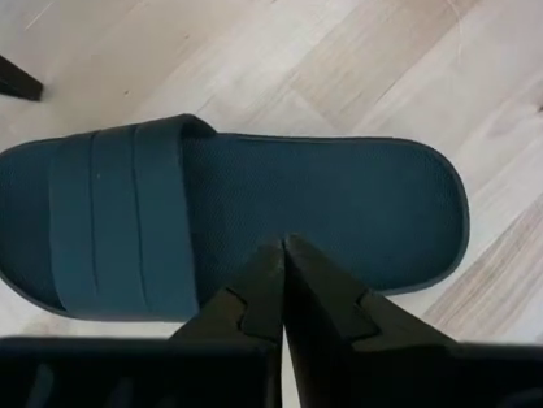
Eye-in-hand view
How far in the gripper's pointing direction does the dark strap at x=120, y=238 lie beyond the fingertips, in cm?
5.5 centimetres
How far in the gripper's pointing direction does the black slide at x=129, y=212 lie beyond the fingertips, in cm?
5.8 centimetres
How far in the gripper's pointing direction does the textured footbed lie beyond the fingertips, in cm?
8.5 centimetres
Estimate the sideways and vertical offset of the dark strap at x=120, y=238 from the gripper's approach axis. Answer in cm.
left by 5.5 centimetres / down by 2.5 centimetres
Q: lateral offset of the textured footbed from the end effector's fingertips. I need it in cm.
right by 5.3 centimetres
